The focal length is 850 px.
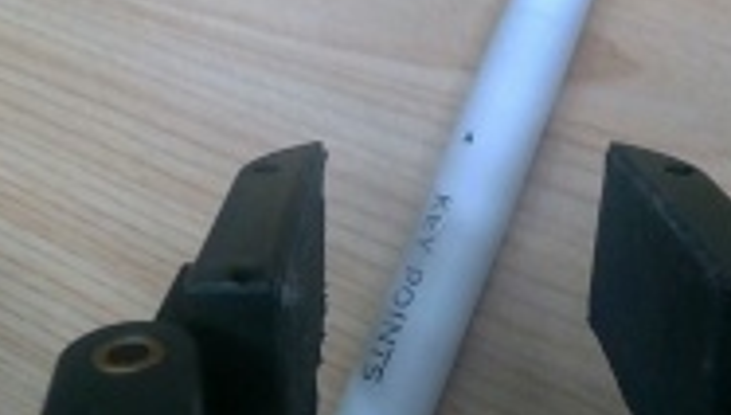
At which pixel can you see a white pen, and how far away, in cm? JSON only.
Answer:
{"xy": [510, 103], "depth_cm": 12.6}

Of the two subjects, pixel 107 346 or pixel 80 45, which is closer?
pixel 107 346

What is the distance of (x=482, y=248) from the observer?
0.398 feet

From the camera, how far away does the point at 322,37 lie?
147 millimetres

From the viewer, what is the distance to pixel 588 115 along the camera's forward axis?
0.448 feet

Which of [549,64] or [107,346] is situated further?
[549,64]

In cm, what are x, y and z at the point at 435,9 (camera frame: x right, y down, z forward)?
(1.2, -3.4, 14.6)

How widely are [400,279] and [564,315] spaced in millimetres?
26

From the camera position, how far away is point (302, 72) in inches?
5.69

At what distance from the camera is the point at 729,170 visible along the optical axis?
0.131 meters

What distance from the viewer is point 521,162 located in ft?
0.414

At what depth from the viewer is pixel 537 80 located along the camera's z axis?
129mm

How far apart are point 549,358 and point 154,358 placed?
0.230 feet

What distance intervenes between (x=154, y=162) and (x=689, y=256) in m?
0.092

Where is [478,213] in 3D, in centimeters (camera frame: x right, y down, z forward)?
(1.6, 0.1, 12.1)

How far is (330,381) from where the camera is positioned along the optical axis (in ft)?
0.412

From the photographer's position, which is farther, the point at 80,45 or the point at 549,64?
the point at 80,45

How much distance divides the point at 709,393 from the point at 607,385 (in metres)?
0.049
